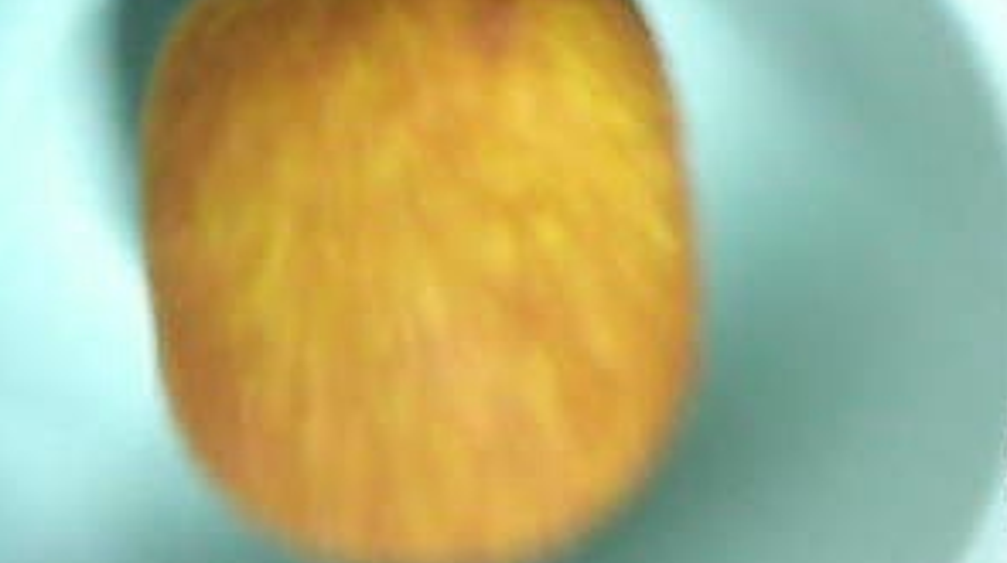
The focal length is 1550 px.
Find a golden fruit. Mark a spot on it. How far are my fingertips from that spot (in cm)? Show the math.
Where the fingertips would meet: at (465, 441), depth ≈ 12.3 cm
Golden fruit: at (421, 240), depth ≈ 14.6 cm
Ahead = object depth − fingertip depth = 14.6 − 12.3 = 2.3 cm
Right of the fingertips ≈ -0.4 cm
Down from the fingertips ≈ -1.3 cm
Straight-line distance = √(ahead² + right² + down²) = √(2.3² + (-0.4)² + (-1.3)²) = 2.7 cm
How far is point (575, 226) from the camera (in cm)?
15.0
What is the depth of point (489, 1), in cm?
15.1
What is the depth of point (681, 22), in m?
0.181
